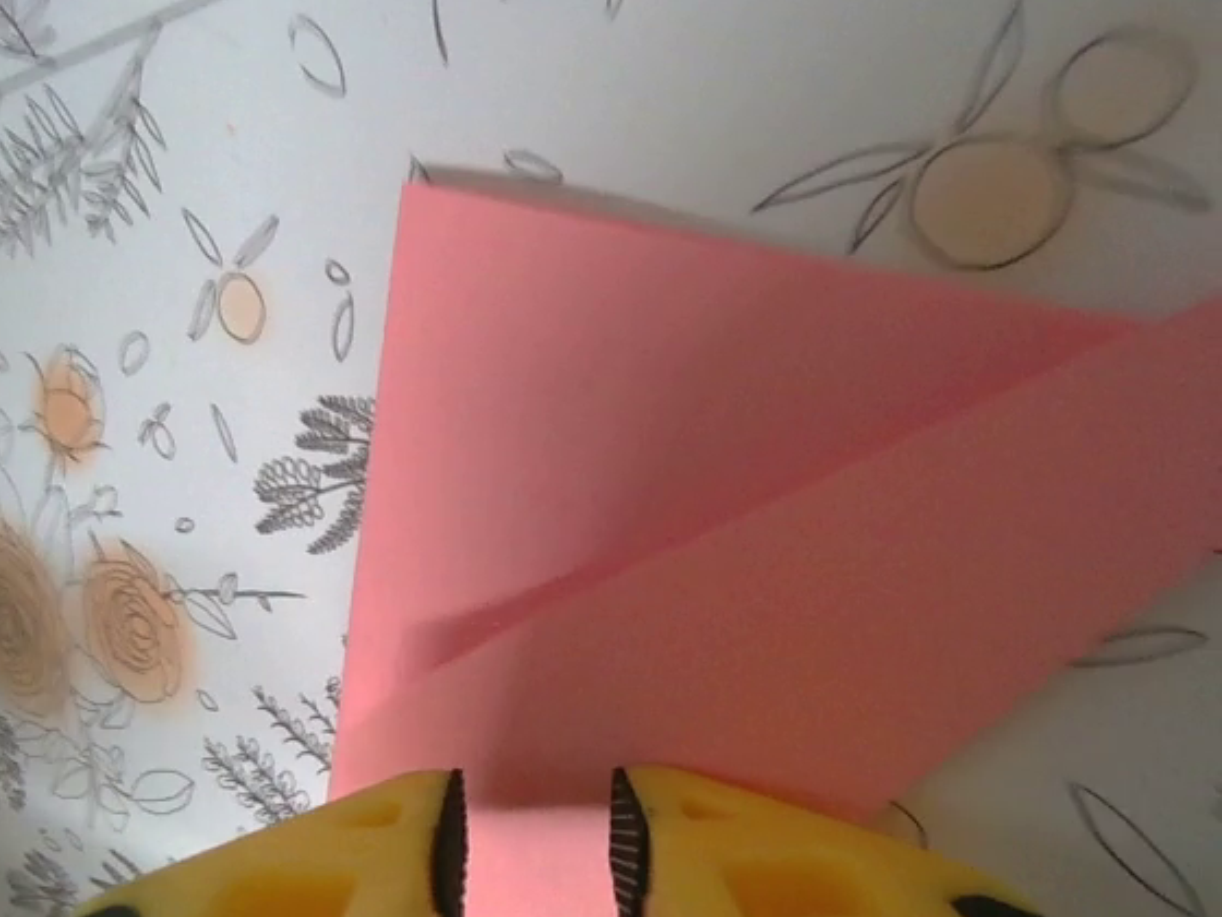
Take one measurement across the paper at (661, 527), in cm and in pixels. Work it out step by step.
Real span: about 8.1 cm
Endpoints: (369, 488), (1154, 595)
Apparent span = sqrt((1154 - 369)^2 + (595 - 488)^2) = 792 px
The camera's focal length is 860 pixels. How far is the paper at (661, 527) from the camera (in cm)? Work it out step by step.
Depth = focal length * real span / apparent span = 860 * 8.1 / 792 = 8.8 cm
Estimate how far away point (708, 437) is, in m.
0.08
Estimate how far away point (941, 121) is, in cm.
6.9
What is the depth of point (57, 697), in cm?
16.5
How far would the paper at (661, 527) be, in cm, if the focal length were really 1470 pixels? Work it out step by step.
Depth = focal length * real span / apparent span = 1470 * 8.1 / 792 = 15.0 cm
